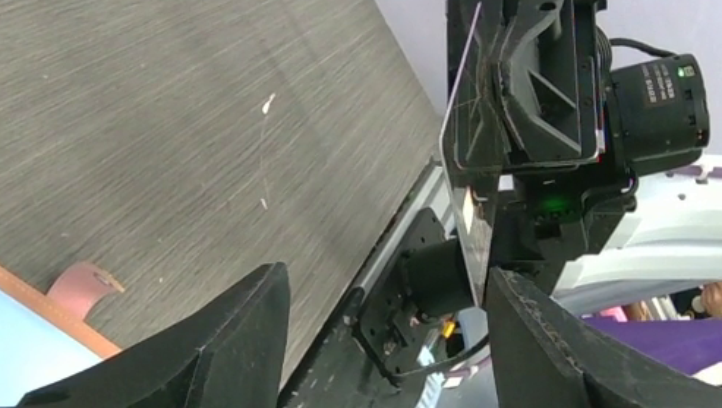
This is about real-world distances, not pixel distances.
Q: Between the point at (611, 187) and the point at (363, 271), what's the distance? Reply in plain English.
A: Estimated: 22.7 cm.
Q: Say the depth of the point at (371, 72). Reply in plain English.
A: Maybe 66.2 cm.
Q: Work out how far the point at (546, 236) is from the camera's viewpoint. Reply in plain English.
A: Roughly 40.8 cm from the viewpoint.
Q: I'm wondering how far the point at (371, 72) is from the point at (422, 68). Reply in plain English.
A: Roughly 14.2 cm.
Q: Tell me the distance from the camera to the point at (85, 394). Reply in plain English.
A: The point at (85, 394) sits about 7.6 cm away.
Q: How far into the scene is the point at (400, 114), counting from the camera? Reply in plain English.
A: Approximately 68.5 cm.
Q: closest to cam between the point at (611, 187) and the point at (363, 271)? Reply in plain English.
A: The point at (611, 187) sits closer.
